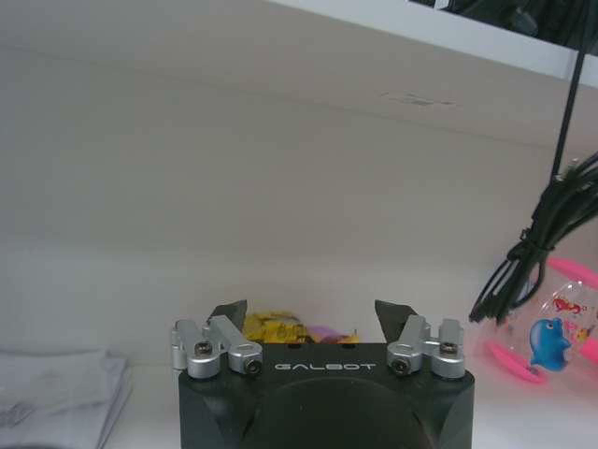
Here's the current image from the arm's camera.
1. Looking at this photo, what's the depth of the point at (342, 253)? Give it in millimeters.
439 millimeters
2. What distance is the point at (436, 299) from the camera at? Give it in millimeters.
482 millimeters
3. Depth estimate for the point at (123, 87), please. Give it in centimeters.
35.6 centimeters
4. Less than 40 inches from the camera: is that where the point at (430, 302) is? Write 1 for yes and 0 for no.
1
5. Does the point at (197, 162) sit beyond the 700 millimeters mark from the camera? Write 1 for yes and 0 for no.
0
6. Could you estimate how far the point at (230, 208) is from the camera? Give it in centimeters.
39.3 centimeters
